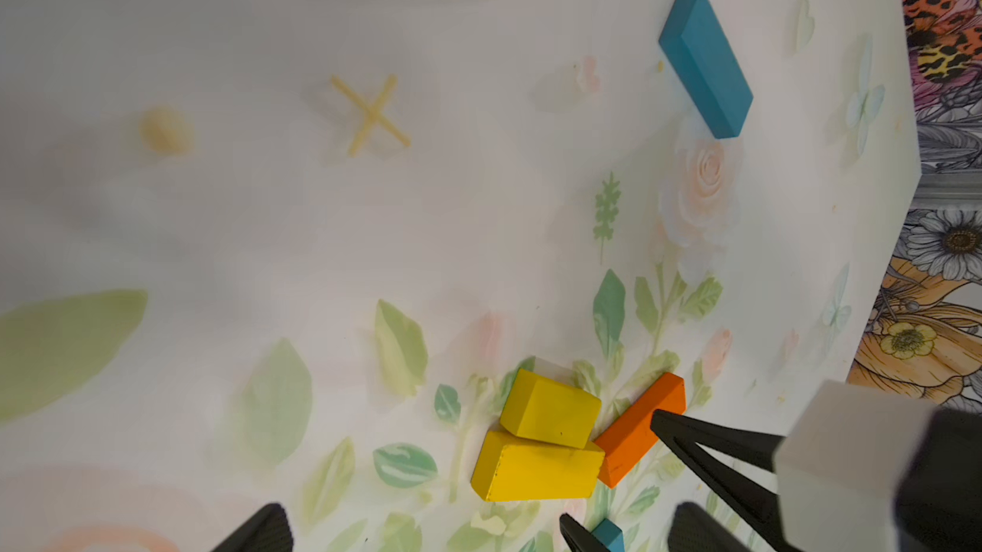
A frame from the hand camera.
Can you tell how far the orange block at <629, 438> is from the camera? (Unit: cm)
26.0cm

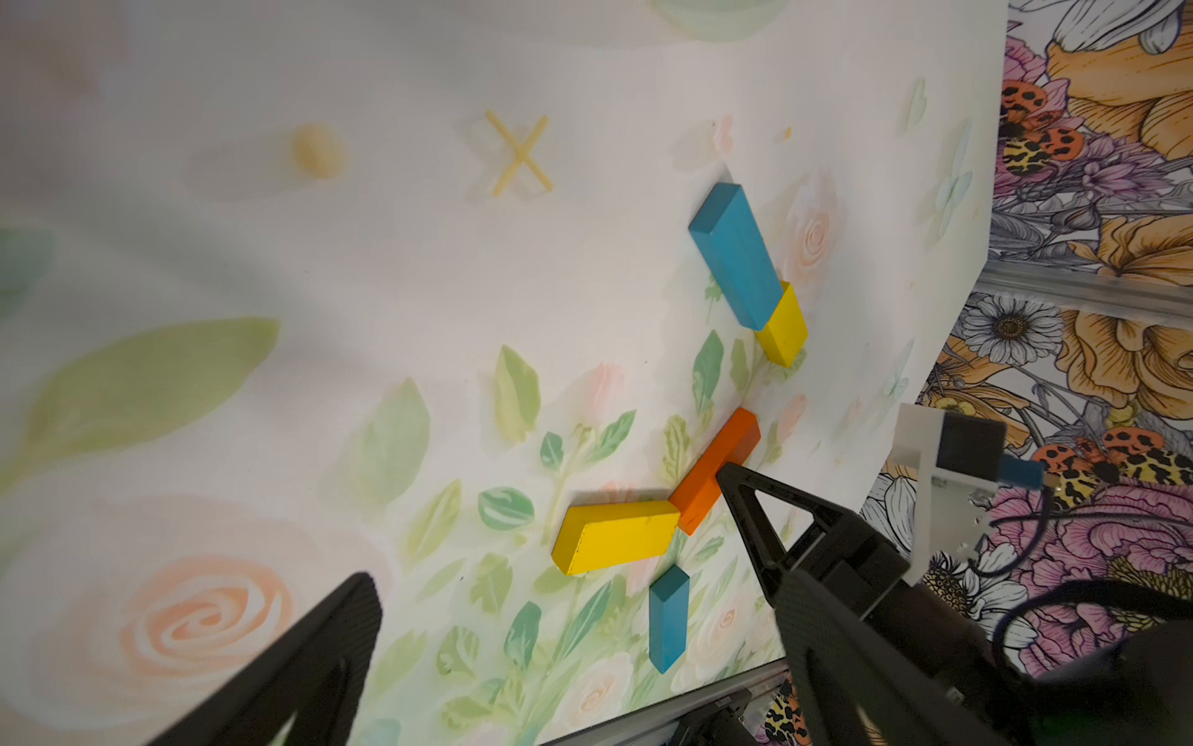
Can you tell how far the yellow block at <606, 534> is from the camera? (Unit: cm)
22.5cm

